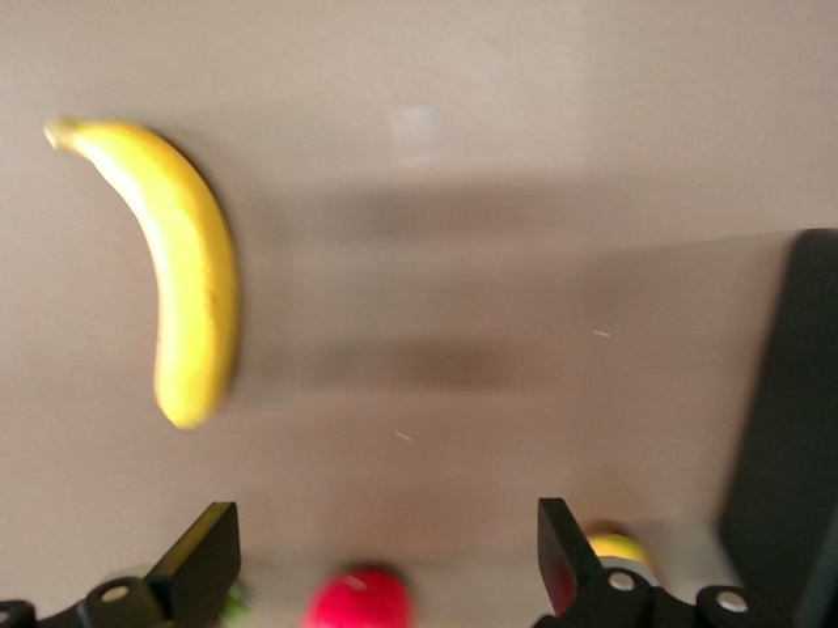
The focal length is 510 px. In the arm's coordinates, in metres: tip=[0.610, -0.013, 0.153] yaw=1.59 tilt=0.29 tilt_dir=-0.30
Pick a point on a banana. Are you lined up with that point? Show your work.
Banana: at (166, 195)
Going straight down, the gripper lands at: (429, 328)
Gap right in the image ≈ -0.136 m
Gap up in the image ≈ 0.086 m
Image right, in the arm's axes = (cos(yaw), sin(yaw)) = (cos(1.59), sin(1.59)) = (-0.019, 1.000)
Image up, in the arm's axes = (-sin(yaw), cos(yaw)) = (-1.000, -0.019)
Move = gap right * image right + gap up * image up = -0.136 * (-0.019, 1.000) + 0.086 * (-1.000, -0.019) = (-0.083, -0.138) m
Target = tip + move = (0.610, -0.013) + (-0.083, -0.138) = (0.527, -0.151) m
Length of the move = sqrt((-0.083)^2 + (-0.138)^2) = 0.161 m
Lined up (within 0.02 m)? 0.161 >= 0.02, so no
